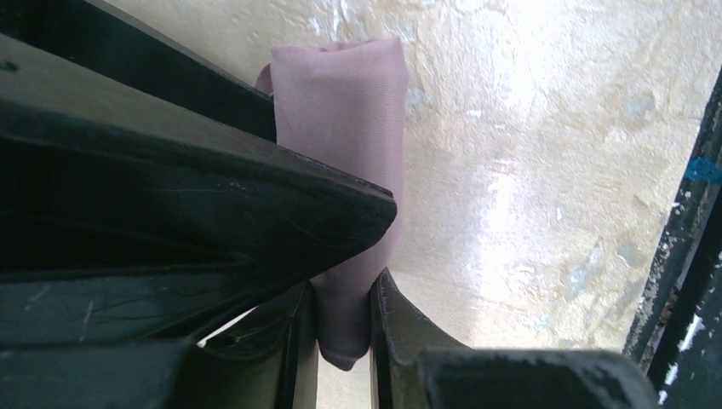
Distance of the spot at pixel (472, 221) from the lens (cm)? 14.7 cm
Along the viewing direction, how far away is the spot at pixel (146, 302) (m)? 0.064 m
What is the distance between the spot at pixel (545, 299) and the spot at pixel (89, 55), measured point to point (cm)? 18.1 cm
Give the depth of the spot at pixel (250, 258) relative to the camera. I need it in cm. 7.6 cm
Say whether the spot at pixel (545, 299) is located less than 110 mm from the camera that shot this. no
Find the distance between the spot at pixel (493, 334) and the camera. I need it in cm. 16.5 cm
